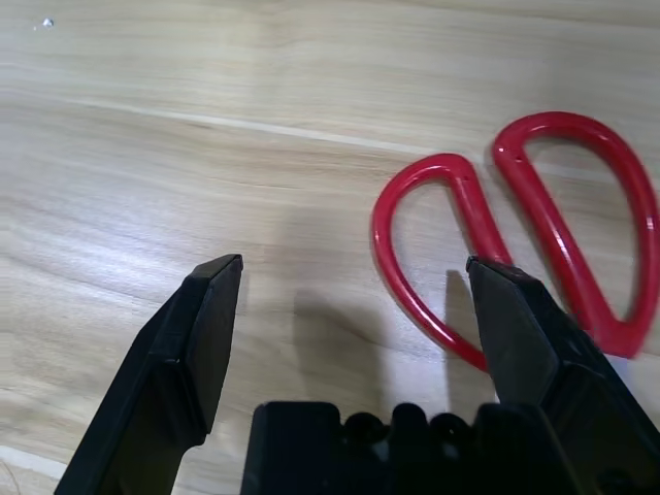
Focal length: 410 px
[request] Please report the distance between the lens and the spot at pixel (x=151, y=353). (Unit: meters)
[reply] Its depth is about 0.078 m.
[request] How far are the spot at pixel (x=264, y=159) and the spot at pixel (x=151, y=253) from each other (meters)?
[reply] Roughly 0.057 m in a straight line.
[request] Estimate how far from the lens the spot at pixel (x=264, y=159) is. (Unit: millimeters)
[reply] 162 mm, roughly.
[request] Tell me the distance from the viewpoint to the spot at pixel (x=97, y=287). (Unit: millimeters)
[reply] The spot at pixel (x=97, y=287) sits about 155 mm away.
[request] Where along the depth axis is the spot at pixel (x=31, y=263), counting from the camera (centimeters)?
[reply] The camera is 16.1 cm from the spot at pixel (x=31, y=263).
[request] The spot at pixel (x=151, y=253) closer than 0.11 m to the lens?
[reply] no
